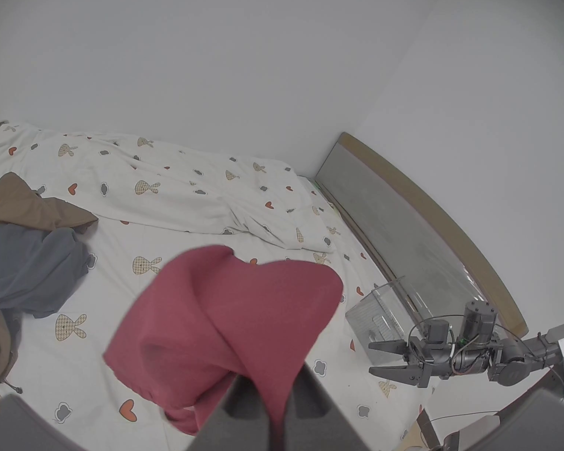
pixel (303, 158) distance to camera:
1291 millimetres.
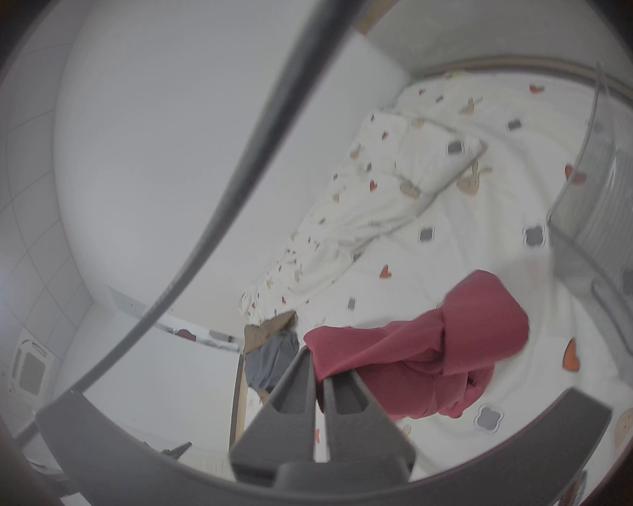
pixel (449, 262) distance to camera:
301 millimetres.
